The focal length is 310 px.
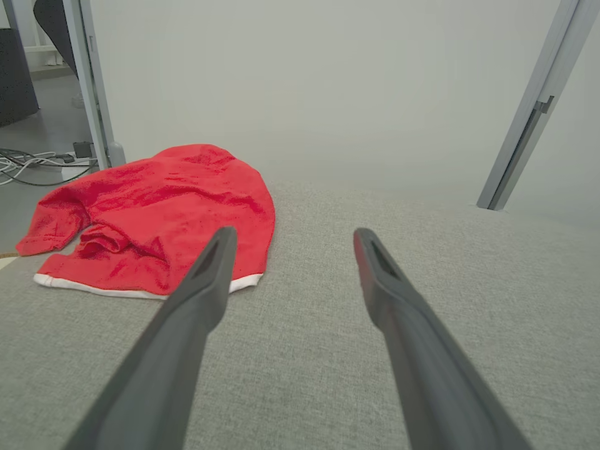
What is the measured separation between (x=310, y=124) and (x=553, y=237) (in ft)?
1.681

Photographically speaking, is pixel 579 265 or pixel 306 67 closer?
pixel 579 265

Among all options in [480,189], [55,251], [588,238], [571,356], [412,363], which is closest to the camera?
[412,363]

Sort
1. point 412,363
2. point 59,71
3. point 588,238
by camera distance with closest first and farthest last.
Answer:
point 412,363, point 588,238, point 59,71

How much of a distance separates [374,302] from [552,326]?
0.249 metres

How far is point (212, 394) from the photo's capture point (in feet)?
0.615

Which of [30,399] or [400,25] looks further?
[400,25]

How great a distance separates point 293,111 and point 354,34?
0.662 feet

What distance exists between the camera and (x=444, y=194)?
715 millimetres

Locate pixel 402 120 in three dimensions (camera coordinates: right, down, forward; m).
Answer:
(0.225, -0.227, 0.657)

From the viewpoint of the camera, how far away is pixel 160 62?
712 mm

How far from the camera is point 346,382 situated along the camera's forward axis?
197 mm

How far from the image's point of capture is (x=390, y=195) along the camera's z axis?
0.442 meters

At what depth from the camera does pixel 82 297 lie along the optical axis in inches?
9.45

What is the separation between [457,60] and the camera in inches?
22.71

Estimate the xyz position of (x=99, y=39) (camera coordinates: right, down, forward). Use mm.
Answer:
(-490, -454, 716)

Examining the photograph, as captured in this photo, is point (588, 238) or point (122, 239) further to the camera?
point (588, 238)

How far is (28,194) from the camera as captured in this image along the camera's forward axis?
104.4cm

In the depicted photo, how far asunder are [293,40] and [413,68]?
0.834ft

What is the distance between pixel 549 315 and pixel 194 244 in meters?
0.308

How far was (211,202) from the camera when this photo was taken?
32.8 cm

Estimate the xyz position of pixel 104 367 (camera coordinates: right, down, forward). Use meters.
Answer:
(-0.124, 0.091, 0.193)

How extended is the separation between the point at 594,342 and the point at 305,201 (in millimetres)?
304
